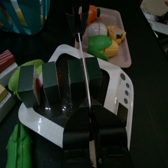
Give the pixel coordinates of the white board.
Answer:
[125,92]

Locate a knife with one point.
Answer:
[80,49]

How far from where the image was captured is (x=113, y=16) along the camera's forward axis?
0.39 metres

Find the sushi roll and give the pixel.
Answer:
(50, 81)

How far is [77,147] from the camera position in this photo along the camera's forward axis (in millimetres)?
70
